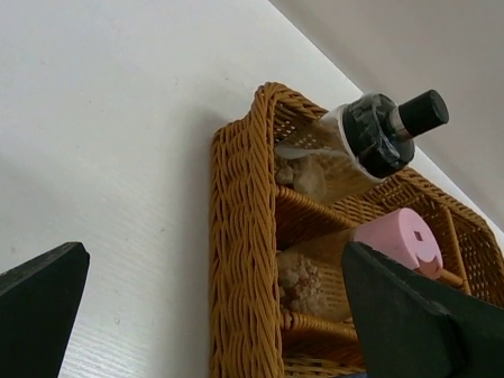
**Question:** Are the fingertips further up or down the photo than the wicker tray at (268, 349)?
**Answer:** Up

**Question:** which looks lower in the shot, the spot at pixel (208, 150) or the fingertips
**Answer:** The fingertips

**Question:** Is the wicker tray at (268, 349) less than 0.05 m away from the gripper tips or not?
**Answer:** No

